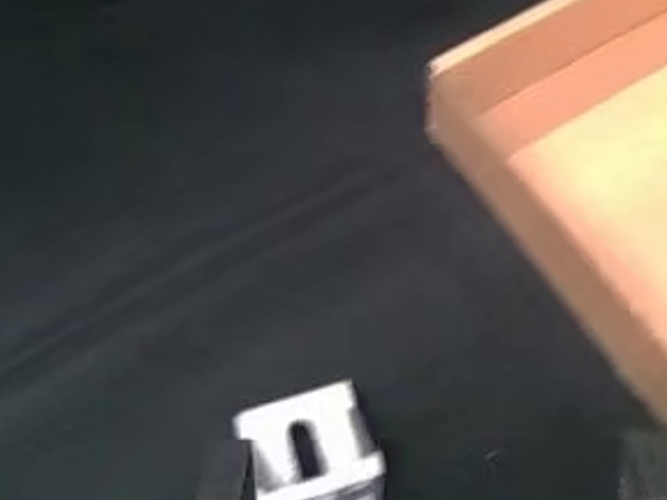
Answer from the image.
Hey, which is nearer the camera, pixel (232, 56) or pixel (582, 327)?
pixel (582, 327)

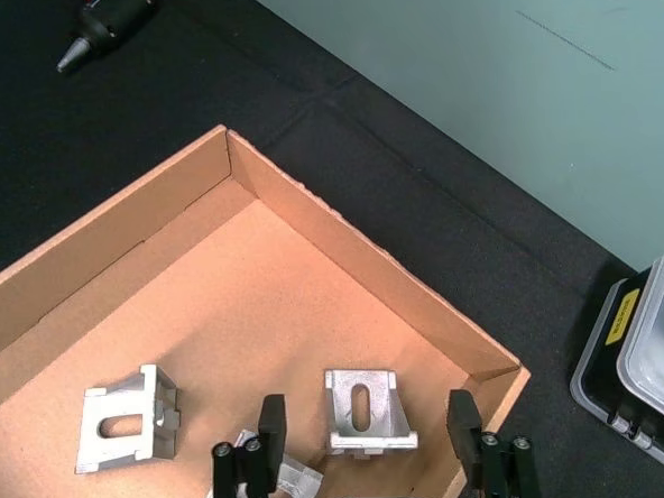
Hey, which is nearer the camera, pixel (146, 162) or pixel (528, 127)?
pixel (146, 162)

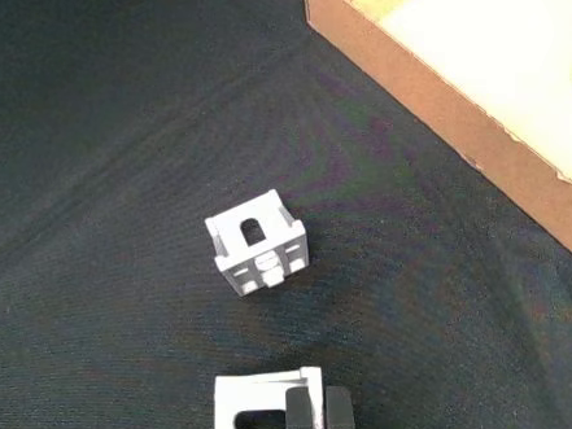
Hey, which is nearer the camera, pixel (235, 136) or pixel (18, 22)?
pixel (235, 136)

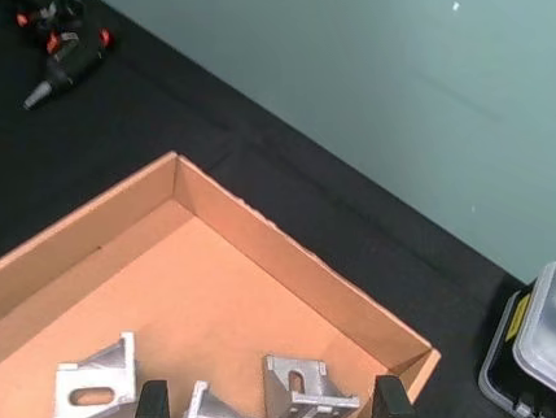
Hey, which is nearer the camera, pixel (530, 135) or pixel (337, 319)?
pixel (337, 319)

